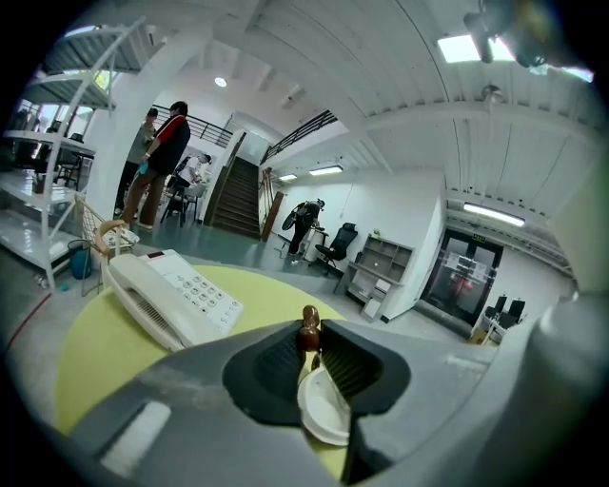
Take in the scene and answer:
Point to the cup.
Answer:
(324, 411)

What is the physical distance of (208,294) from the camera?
221 millimetres

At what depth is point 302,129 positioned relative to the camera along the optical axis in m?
3.539

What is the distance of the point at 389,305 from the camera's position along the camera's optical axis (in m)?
2.022

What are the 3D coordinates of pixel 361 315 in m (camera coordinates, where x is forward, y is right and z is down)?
(2.001, 0.800, 1.052)

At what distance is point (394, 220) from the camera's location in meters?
2.273

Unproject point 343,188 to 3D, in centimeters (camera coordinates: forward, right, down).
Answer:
(325.6, 82.4, -139.6)

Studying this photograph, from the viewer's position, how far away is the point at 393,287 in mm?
1947

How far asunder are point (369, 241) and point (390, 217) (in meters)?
0.572

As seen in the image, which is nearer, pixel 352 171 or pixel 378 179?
pixel 378 179

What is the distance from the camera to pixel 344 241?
2.707 meters

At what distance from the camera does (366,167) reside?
9.360ft

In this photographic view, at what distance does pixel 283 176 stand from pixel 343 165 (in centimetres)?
229.1

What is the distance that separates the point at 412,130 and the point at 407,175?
3.017ft

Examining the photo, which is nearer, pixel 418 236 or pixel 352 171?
pixel 418 236

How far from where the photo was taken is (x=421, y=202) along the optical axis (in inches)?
77.19

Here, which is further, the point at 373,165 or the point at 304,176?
the point at 304,176

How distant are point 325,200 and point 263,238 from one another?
6.051 ft
